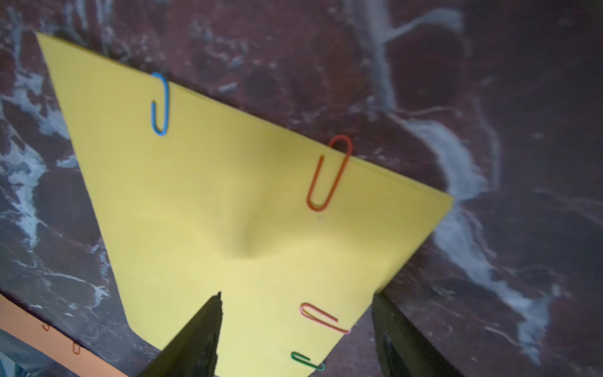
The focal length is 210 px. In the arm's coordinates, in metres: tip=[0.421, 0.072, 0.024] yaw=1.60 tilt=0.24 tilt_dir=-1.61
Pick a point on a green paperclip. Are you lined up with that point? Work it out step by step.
Green paperclip: at (296, 356)
Where the gripper would land: (302, 288)
Error right in the picture ≈ -0.004 m
Error up in the picture ≈ -0.064 m
Picture right, in the arm's axes = (cos(yaw), sin(yaw)) = (cos(1.60), sin(1.60)) = (-0.029, 1.000)
Picture up, in the arm's axes = (-sin(yaw), cos(yaw)) = (-1.000, -0.029)
Move = error right × picture right + error up × picture up = -0.004 × (-0.029, 1.000) + (-0.064) × (-1.000, -0.029) = (0.064, -0.002) m
New position = tip + move = (0.421, 0.072) + (0.064, -0.002) = (0.485, 0.070) m
Distance to move = √(0.064² + (-0.002)²) = 0.064 m
Lined up (within 0.02 m)? 0.064 ≥ 0.02, so no
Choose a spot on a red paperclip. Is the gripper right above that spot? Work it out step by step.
Red paperclip: at (344, 138)
Where the gripper would land: (302, 288)
Error right in the picture ≈ 0.013 m
Error up in the picture ≈ 0.071 m
Picture right, in the arm's axes = (cos(yaw), sin(yaw)) = (cos(1.60), sin(1.60)) = (-0.029, 1.000)
Picture up, in the arm's axes = (-sin(yaw), cos(yaw)) = (-1.000, -0.029)
Move = error right × picture right + error up × picture up = 0.013 × (-0.029, 1.000) + 0.071 × (-1.000, -0.029) = (-0.071, 0.011) m
New position = tip + move = (0.421, 0.072) + (-0.071, 0.011) = (0.350, 0.083) m
Distance to move = √((-0.071)² + 0.011²) = 0.072 m
Lined up (within 0.02 m)? 0.072 ≥ 0.02, so no
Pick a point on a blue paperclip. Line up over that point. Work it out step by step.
Blue paperclip: at (162, 132)
Where the gripper would land: (302, 288)
Error right in the picture ≈ -0.057 m
Error up in the picture ≈ 0.068 m
Picture right, in the arm's axes = (cos(yaw), sin(yaw)) = (cos(1.60), sin(1.60)) = (-0.029, 1.000)
Picture up, in the arm's axes = (-sin(yaw), cos(yaw)) = (-1.000, -0.029)
Move = error right × picture right + error up × picture up = -0.057 × (-0.029, 1.000) + 0.068 × (-1.000, -0.029) = (-0.066, -0.059) m
New position = tip + move = (0.421, 0.072) + (-0.066, -0.059) = (0.355, 0.013) m
Distance to move = √((-0.066)² + (-0.059)²) = 0.089 m
Lined up already (within 0.02 m)? 0.089 ≥ 0.02, so no
